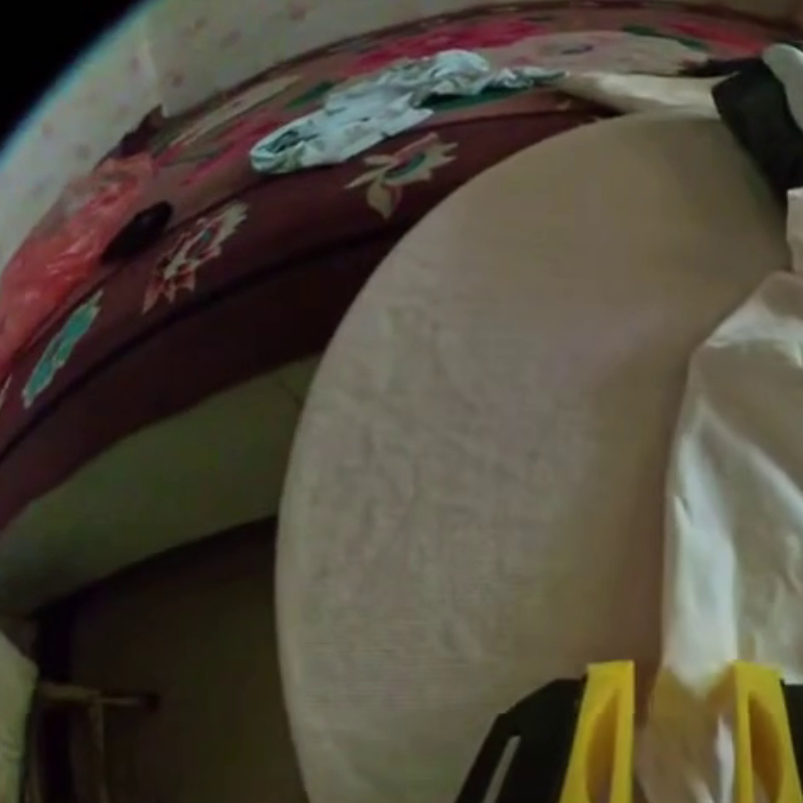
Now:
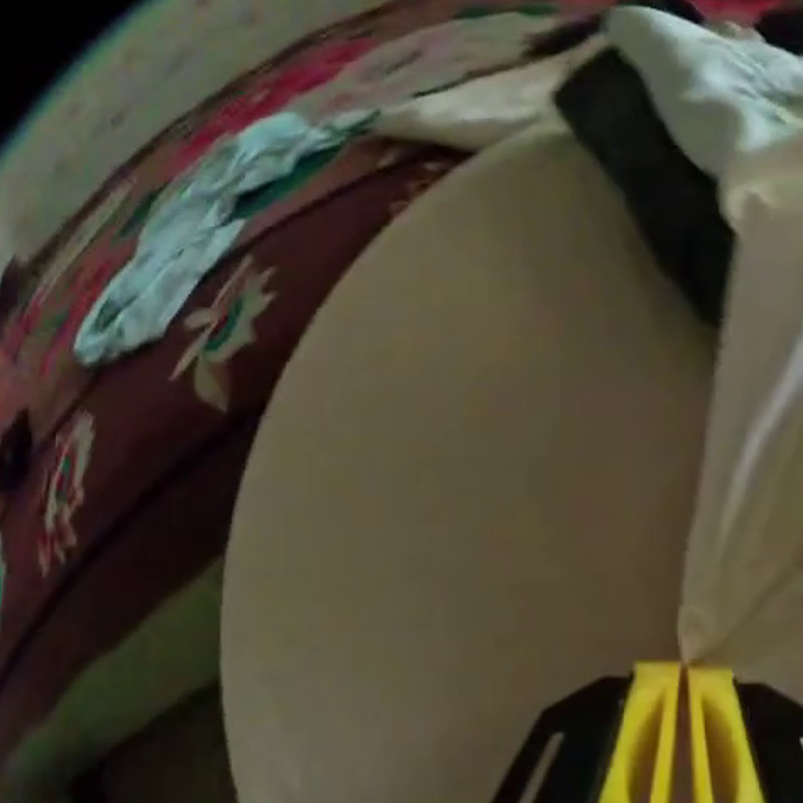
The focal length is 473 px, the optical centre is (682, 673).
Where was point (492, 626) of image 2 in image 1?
[606, 308]
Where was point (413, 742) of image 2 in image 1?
[510, 356]
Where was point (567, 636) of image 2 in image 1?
[660, 325]
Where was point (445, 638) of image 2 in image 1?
[566, 306]
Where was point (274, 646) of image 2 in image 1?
[415, 292]
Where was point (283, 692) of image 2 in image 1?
[407, 316]
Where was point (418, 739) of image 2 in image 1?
[516, 354]
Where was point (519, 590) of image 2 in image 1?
[632, 296]
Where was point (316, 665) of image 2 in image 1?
[449, 304]
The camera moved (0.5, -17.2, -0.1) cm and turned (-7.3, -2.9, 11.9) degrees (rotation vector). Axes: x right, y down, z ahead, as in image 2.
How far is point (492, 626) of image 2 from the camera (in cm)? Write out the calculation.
Same point in image 1: (606, 308)
Lens distortion: too large to triangulate
Depth by eye ≈ 16.9 cm
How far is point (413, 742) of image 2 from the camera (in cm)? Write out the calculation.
Same point in image 1: (510, 356)
Lens distortion: too large to triangulate
Depth by eye ≈ 16.3 cm
